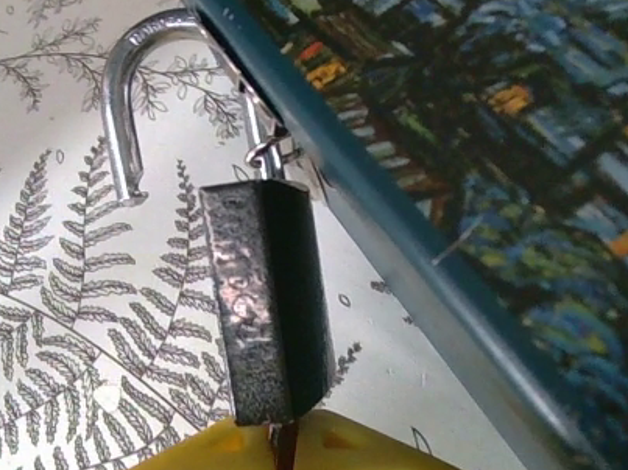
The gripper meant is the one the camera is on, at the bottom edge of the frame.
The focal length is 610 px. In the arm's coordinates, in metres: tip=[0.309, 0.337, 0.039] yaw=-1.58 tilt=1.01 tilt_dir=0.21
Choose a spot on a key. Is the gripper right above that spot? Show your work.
Key: pixel (284, 452)
Where the gripper would land: (285, 447)
Gap right in the picture ≈ 0.005 m
Gap up in the picture ≈ -0.003 m
Picture right, in the arm's axes = (cos(yaw), sin(yaw)) = (cos(-1.58), sin(-1.58)) = (-0.009, -1.000)
Picture up, in the arm's axes = (-sin(yaw), cos(yaw)) = (1.000, -0.009)
Move = gap right × picture right + gap up × picture up = 0.005 × (-0.009, -1.000) + (-0.003) × (1.000, -0.009) = (-0.003, -0.005) m
New position = tip + move = (0.309, 0.337) + (-0.003, -0.005) = (0.306, 0.332) m
Length of the move = √((-0.003)² + (-0.005)²) = 0.006 m
Lined up (within 0.02 m)? 0.006 < 0.02, so yes
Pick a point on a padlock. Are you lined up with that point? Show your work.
Padlock: pixel (270, 294)
Where the gripper would land: (285, 447)
Gap right in the picture ≈ 0.008 m, ignoring height (the point only appears left of the landing spot because of the viewpoint)
Gap up in the picture ≈ 0.013 m
Picture right, in the arm's axes = (cos(yaw), sin(yaw)) = (cos(-1.58), sin(-1.58)) = (-0.009, -1.000)
Picture up, in the arm's axes = (-sin(yaw), cos(yaw)) = (1.000, -0.009)
Move = gap right × picture right + gap up × picture up = 0.008 × (-0.009, -1.000) + 0.013 × (1.000, -0.009) = (0.013, -0.008) m
New position = tip + move = (0.309, 0.337) + (0.013, -0.008) = (0.322, 0.329) m
Length of the move = √(0.013² + (-0.008)²) = 0.015 m
Lined up (within 0.02 m)? 0.015 < 0.02, so yes
